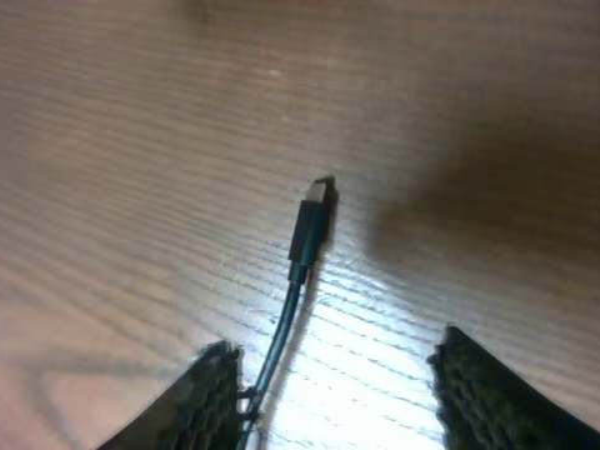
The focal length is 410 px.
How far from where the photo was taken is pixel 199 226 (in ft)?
0.550

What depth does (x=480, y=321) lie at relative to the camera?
5.15 inches

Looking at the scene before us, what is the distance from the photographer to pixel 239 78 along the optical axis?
15.6 cm

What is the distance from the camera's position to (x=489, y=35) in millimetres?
124

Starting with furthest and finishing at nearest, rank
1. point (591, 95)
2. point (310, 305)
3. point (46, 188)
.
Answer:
point (46, 188)
point (310, 305)
point (591, 95)

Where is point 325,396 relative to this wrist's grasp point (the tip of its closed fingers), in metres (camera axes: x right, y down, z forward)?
(0.004, 0.031, 0.058)

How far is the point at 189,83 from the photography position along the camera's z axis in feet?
0.538

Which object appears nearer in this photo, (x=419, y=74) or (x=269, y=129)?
(x=419, y=74)

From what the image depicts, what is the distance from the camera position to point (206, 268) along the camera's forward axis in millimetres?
168

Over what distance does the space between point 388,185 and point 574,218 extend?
5.8 cm

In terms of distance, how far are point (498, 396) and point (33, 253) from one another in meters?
0.214

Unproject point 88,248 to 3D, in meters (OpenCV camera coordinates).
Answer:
(-0.097, 0.011, 0.190)

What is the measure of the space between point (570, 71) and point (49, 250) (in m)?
0.225

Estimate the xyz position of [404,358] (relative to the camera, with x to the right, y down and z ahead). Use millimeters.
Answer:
(37, 47, 141)

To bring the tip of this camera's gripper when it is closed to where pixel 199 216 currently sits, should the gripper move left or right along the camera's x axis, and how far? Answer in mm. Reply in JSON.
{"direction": "left", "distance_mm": 46}

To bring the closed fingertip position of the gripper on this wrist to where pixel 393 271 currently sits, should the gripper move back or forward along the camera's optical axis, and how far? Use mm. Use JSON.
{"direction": "forward", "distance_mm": 45}

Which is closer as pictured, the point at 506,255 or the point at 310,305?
the point at 506,255

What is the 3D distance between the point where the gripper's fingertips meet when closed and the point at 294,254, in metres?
0.057

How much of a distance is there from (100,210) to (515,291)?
0.563 feet

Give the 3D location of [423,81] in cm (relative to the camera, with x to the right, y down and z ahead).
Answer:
(4.1, -4.7, 13.2)

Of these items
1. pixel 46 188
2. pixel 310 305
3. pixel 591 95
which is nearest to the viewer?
pixel 591 95

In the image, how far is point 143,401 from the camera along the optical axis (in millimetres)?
186

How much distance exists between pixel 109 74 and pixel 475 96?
0.490 ft

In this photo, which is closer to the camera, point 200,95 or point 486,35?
point 486,35

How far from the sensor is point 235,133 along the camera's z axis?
0.519ft

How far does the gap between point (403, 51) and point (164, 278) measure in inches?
5.11

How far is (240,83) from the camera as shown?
156 mm
